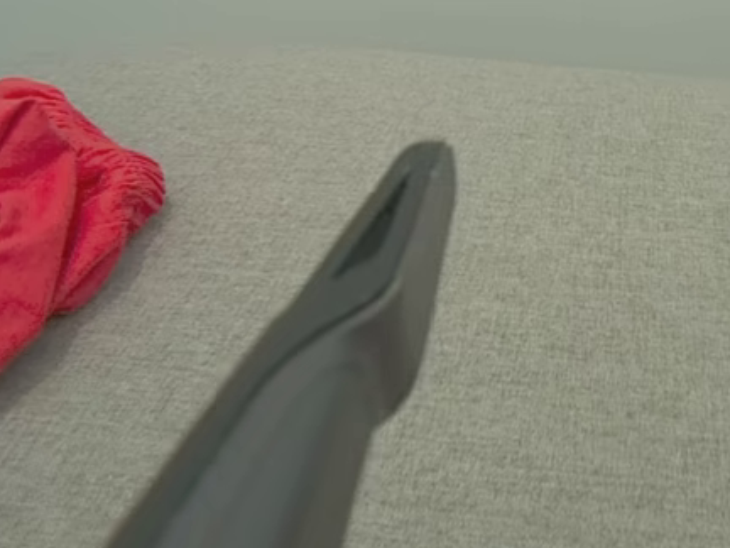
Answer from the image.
**The spot at (x=578, y=82) — depth?
1: 79.4 centimetres
2: 37.2 centimetres**
2

**The spot at (x=506, y=462) — depth?
1: 21.9 centimetres
2: 12.8 centimetres**
1

**The spot at (x=541, y=489) — depth?
1: 21.2 centimetres
2: 34.5 centimetres**
1

**The spot at (x=249, y=445) — depth?
1: 4.4 centimetres
2: 6.9 centimetres**
2

**The spot at (x=558, y=364) — depth?
1: 23.9 centimetres
2: 9.2 centimetres
3: 14.8 centimetres**
1

**The spot at (x=719, y=31) — depth?
1: 37.6 centimetres
2: 62.7 centimetres
3: 22.5 centimetres**
2

